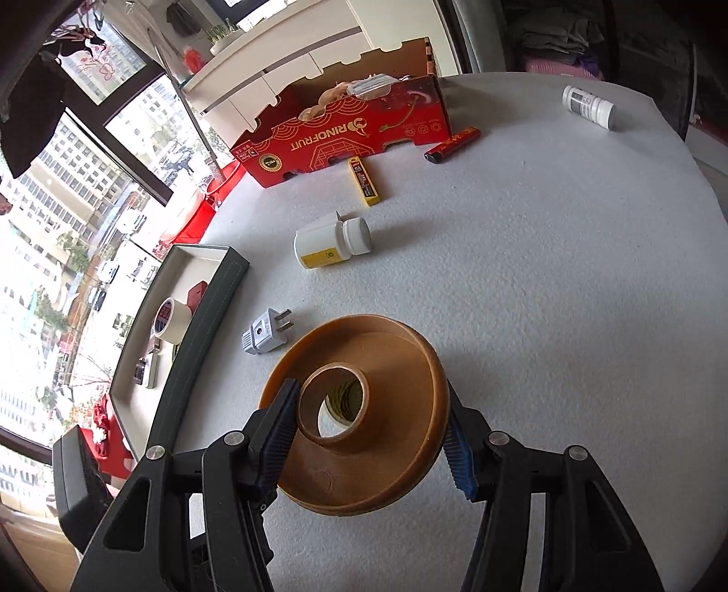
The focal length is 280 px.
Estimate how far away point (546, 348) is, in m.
0.154
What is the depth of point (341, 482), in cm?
8.6
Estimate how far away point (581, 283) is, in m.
0.158
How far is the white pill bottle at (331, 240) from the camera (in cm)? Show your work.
Physical size ≈ 3.4 cm
Opposite edges: (327, 223), (337, 262)
Size in the image = √((337 - 327)² + (262 - 223)²) = 40 px
Distance = focal length · physical size / size in the image = 280 · 3.4 / 40 = 23.8 cm
